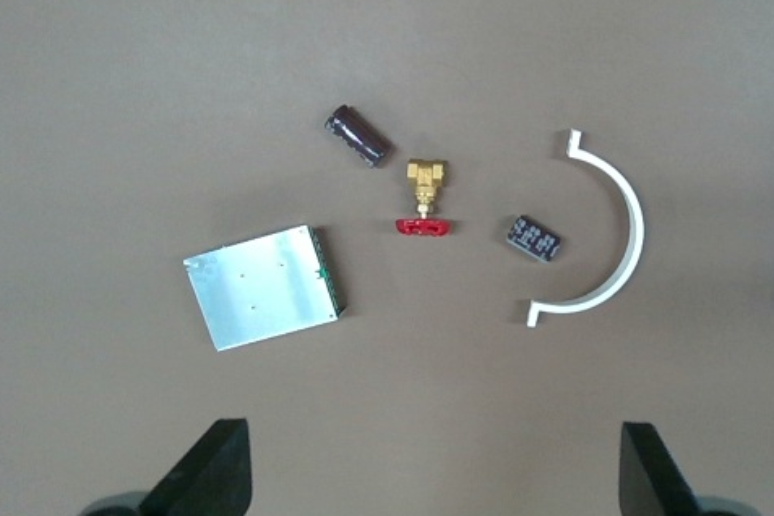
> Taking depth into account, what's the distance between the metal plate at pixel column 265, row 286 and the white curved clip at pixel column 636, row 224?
36.7 centimetres
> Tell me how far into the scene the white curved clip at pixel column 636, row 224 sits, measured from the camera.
61.0 centimetres
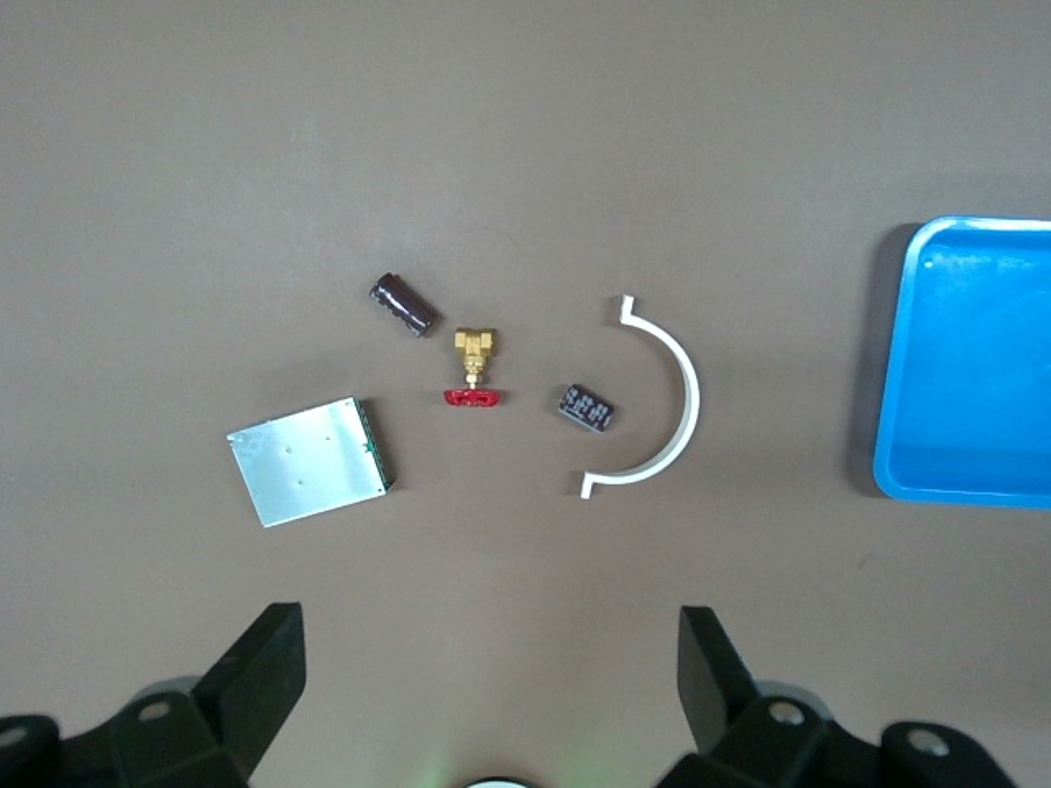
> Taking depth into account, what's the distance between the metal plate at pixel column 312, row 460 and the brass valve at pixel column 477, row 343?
19.2 centimetres
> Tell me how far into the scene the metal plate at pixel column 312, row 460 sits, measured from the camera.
60.6 centimetres
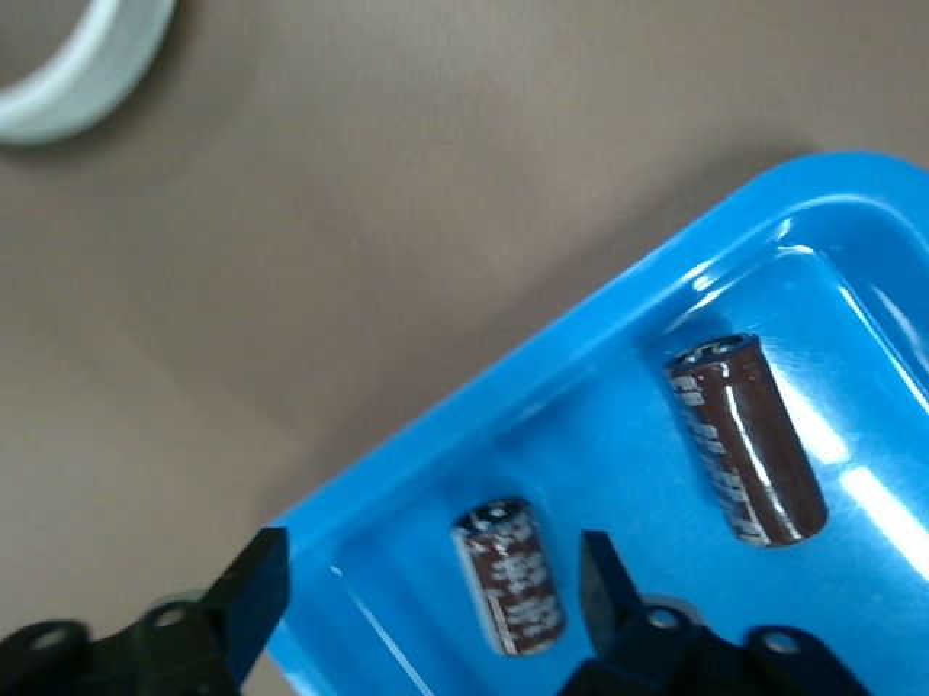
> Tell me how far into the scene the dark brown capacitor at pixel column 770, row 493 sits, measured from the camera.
16.7 centimetres
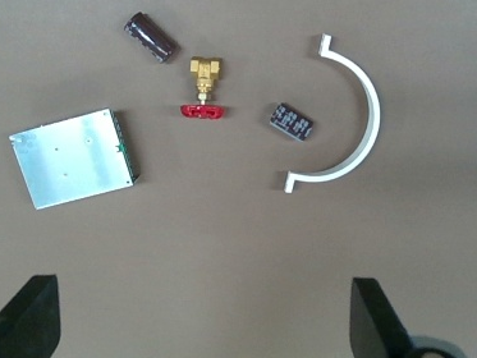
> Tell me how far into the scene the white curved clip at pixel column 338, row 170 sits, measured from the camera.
61.2 centimetres
